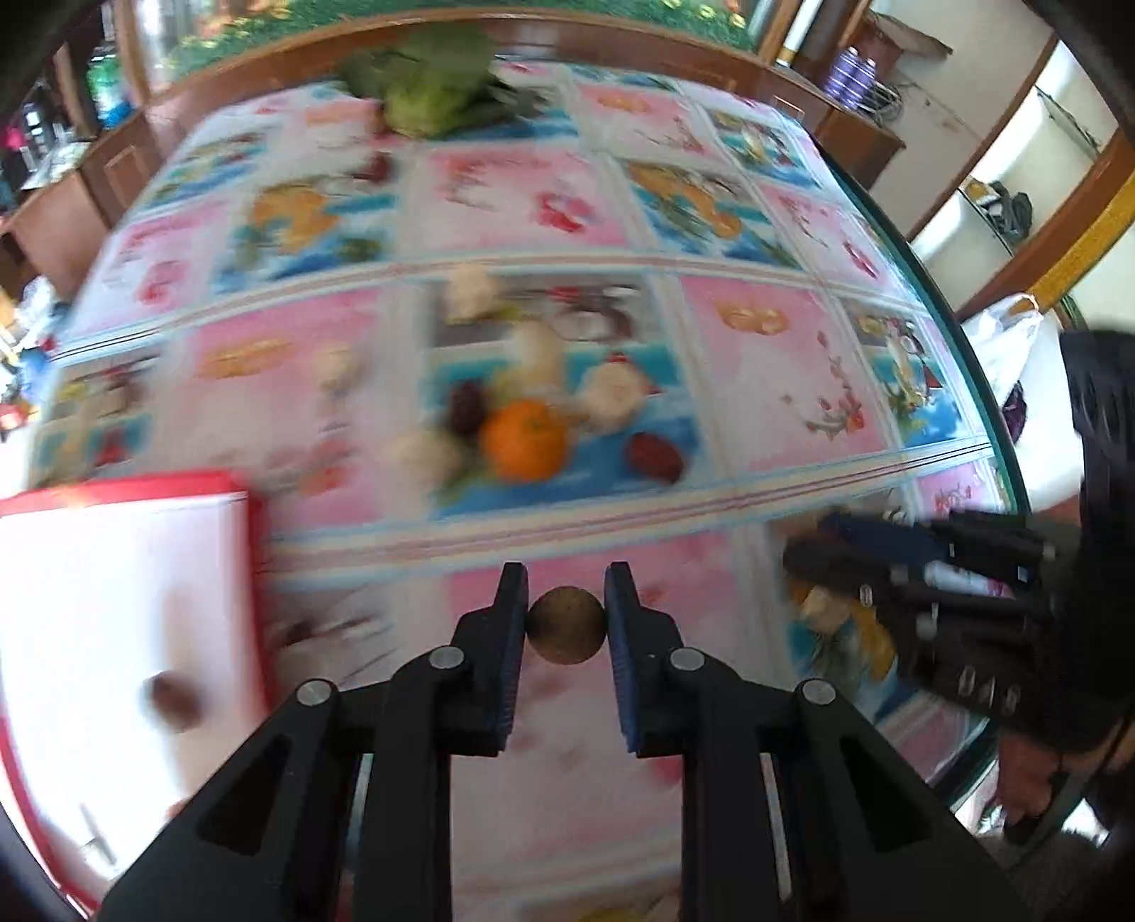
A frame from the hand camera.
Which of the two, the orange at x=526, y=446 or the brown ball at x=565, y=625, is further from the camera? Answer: The orange.
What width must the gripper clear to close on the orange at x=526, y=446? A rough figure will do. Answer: Roughly 35 mm.
